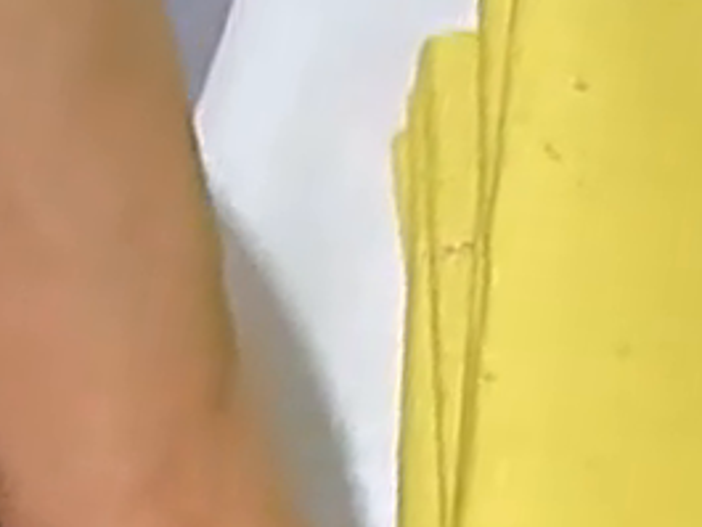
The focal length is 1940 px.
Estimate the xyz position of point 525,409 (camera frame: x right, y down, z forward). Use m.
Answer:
(0.035, 0.029, 0.387)

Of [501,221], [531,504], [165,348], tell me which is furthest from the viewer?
[501,221]

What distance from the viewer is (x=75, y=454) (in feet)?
0.976

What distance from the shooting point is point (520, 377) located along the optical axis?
39.0 cm

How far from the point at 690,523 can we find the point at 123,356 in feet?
0.431

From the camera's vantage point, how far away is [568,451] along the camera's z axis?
1.255 feet

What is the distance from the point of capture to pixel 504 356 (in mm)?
393

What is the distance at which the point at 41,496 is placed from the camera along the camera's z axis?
0.297 m

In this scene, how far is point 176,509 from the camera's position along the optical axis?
0.983ft

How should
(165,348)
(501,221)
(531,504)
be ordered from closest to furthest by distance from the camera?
1. (165,348)
2. (531,504)
3. (501,221)

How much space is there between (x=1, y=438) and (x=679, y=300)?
16.2 cm

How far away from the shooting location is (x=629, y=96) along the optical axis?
427mm

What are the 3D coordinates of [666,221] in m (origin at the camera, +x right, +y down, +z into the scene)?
(0.067, -0.009, 0.414)

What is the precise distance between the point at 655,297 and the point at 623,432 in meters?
0.033

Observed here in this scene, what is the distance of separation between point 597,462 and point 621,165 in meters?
0.072

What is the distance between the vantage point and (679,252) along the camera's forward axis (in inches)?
16.13

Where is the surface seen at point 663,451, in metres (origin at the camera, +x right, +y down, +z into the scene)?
(0.062, 0.038, 0.385)

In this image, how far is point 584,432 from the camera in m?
0.385

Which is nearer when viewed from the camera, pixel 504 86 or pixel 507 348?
pixel 507 348

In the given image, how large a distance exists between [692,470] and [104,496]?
136mm

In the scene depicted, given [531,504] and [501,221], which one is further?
[501,221]

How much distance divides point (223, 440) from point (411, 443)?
0.141 meters

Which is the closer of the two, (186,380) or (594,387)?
(186,380)
